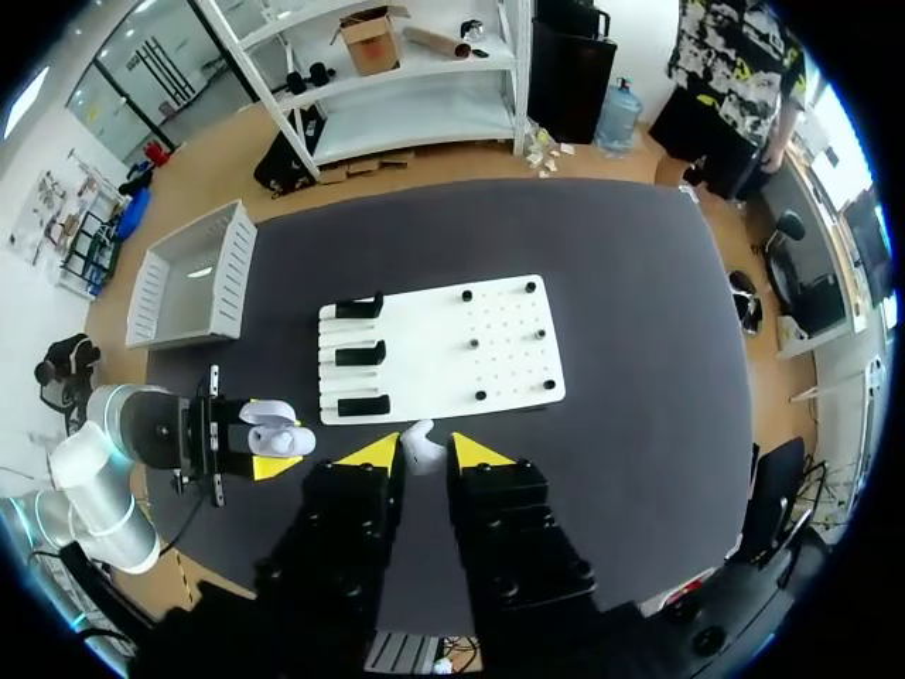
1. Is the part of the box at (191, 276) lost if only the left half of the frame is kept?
no
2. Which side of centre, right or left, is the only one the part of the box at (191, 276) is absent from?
right
